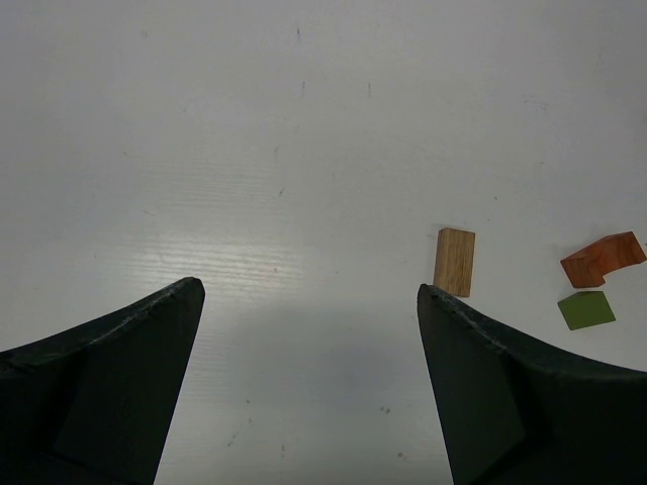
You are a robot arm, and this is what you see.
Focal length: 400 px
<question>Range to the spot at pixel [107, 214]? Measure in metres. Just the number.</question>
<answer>0.337</answer>
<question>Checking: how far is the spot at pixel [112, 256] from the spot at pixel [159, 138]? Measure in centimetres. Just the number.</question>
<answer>11.0</answer>
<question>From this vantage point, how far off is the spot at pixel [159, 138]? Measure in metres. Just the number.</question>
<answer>0.351</answer>
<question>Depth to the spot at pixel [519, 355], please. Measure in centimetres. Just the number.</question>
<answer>8.0</answer>
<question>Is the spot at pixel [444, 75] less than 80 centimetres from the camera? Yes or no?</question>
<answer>yes</answer>
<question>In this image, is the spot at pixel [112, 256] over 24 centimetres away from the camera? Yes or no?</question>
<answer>yes</answer>
